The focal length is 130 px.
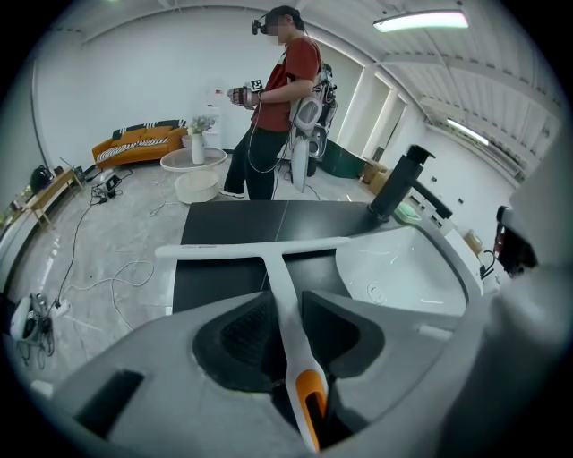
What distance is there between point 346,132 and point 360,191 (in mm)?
1603

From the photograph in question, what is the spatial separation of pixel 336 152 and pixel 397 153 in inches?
114.99

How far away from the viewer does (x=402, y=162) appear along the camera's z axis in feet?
0.70

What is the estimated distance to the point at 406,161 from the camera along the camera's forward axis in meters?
0.21

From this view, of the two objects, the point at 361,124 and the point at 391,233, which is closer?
the point at 391,233

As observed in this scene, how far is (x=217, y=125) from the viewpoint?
5.645 feet

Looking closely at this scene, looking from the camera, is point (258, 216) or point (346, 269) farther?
point (258, 216)

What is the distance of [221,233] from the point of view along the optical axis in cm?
17.0

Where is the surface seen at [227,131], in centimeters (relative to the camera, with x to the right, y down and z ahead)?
(-109.2, -171.6, 208.9)

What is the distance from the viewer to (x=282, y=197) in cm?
173.7

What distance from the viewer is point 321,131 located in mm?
1529

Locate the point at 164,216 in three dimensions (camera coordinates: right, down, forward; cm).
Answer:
(-117.4, -8.2, 102.9)

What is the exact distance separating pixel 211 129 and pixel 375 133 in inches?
155.14

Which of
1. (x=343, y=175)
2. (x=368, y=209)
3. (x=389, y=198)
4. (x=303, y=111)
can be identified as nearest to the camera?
(x=389, y=198)

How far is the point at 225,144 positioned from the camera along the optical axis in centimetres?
223.9

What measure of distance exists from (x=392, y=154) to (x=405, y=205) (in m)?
4.75

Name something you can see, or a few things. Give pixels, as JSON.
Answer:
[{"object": "squeegee", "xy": [277, 268]}]

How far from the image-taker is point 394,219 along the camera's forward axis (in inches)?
12.57
